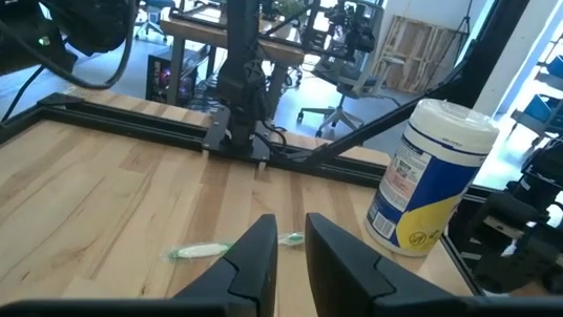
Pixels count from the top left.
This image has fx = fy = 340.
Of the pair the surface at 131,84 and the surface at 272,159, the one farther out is the surface at 131,84.
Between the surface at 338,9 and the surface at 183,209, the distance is 2.08 meters.
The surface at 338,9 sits 2.22 meters from the camera.
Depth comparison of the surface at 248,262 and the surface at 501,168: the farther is the surface at 501,168.
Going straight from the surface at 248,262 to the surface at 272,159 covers 0.58 meters.
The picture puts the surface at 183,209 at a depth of 0.48 meters.
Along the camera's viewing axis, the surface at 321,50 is 2.00 meters out.
